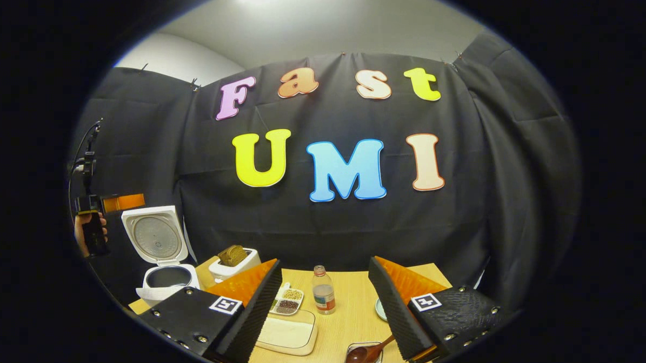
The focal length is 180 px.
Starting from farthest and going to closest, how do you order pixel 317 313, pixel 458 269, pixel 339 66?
1. pixel 339 66
2. pixel 458 269
3. pixel 317 313

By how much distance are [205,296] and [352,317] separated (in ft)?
1.73

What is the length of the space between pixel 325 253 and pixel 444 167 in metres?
0.74

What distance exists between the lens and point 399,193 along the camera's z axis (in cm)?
73.2

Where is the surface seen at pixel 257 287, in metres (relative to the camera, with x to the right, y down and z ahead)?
(-0.043, 0.077, 0.088)

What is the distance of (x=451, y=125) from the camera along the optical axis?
694mm

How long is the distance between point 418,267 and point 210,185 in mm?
1132

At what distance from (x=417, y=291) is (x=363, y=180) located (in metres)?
0.70

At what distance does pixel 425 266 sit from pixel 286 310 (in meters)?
0.59

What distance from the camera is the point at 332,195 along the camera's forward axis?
779 mm

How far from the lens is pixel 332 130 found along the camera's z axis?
793 millimetres

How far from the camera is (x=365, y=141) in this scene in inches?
30.33

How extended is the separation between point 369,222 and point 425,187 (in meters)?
0.32

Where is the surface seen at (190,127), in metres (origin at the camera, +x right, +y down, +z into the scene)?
(-0.775, -0.367, 0.760)

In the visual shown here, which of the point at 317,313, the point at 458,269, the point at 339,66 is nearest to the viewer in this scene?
the point at 317,313

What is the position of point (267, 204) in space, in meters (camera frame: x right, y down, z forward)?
(-0.268, 0.125, 0.817)

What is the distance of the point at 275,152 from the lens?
81.5 cm

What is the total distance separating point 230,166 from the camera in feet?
2.71

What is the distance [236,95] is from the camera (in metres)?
0.84

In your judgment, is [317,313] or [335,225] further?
[335,225]

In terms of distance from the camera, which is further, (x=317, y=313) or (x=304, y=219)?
(x=304, y=219)

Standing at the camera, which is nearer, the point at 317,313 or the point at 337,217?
the point at 317,313

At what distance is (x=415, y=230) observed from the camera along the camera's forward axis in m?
0.70
